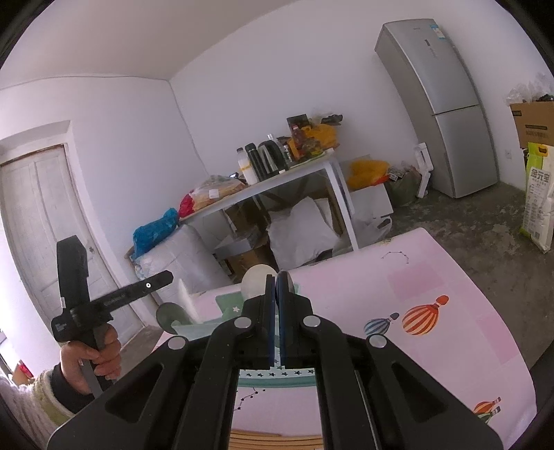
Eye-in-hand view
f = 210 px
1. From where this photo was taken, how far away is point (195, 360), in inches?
2.6 inches.
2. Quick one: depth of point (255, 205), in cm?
244.4 centimetres.
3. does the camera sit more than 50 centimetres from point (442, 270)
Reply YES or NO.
NO.
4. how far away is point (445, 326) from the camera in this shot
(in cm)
20.7 centimetres.
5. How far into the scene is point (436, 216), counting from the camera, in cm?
133.4 centimetres.
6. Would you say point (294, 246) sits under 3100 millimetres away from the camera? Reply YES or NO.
YES.
